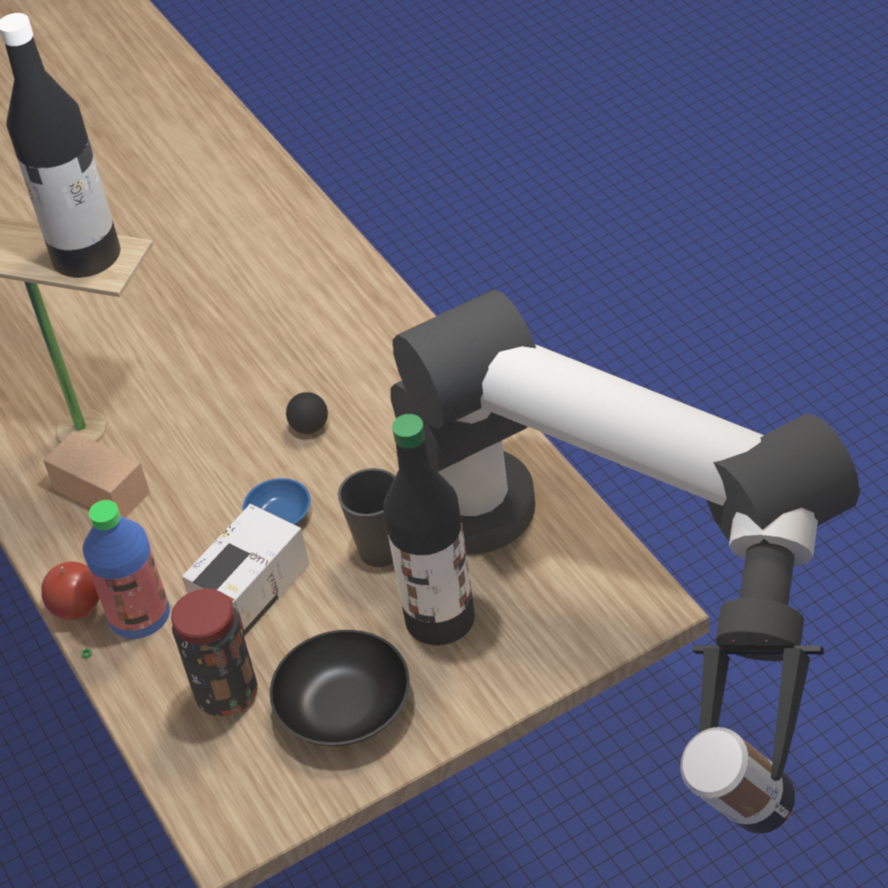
From the lens, pixel (510,45) is about 3.96 metres away.
Between pixel (361,524) and the ball located at (306,413), the distance is 0.23 metres.
The distance from the camera to the bottle located at (427,543) is 1.95 metres.
Measured point to point, the cup located at (368,513) and the bottle located at (427,543) are 0.22 metres apart.
The segment joining the box located at (96,474) and pixel (284,684) has a length of 0.37 metres.
As the crow flies, pixel (352,800) to pixel (630,832) is 0.83 metres.
Along the camera's viewing axis, the box located at (96,474) is 2.22 metres out.
From pixel (510,45) to pixel (527,479) it is 1.98 metres.
